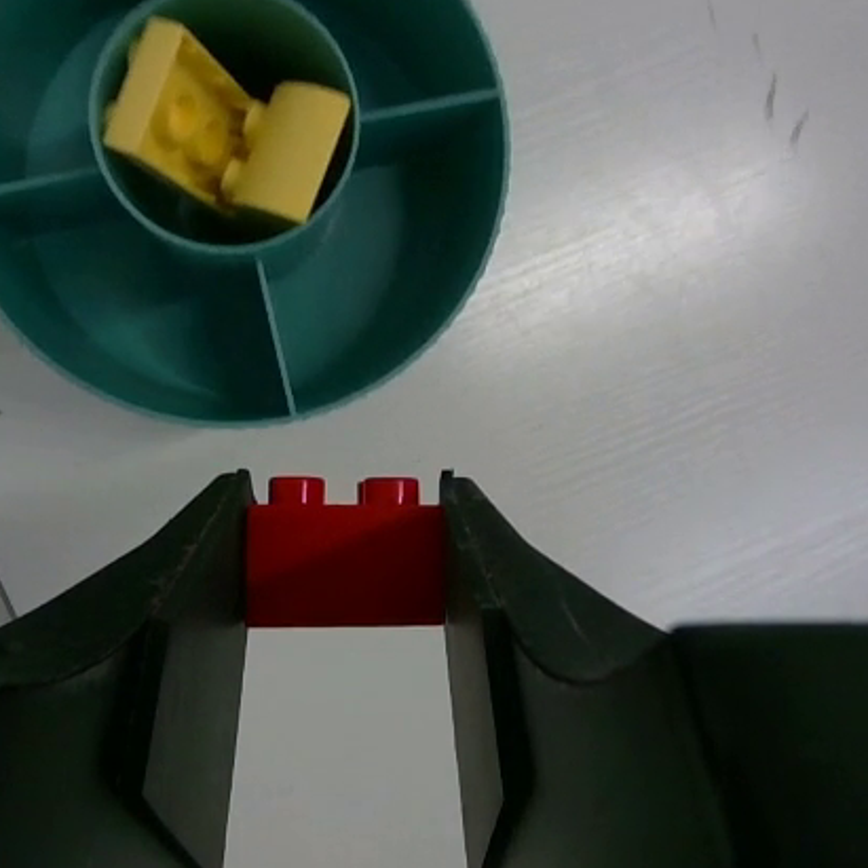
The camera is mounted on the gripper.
To be in line with the red lego at (328,564), the fingertips should slide 0.1 in left.
In the pointing direction, the distance still to close between the jaws and the teal bowl at (189,319) is 4.6 in.
Relative to the gripper, the teal bowl at (189,319) is on the left.
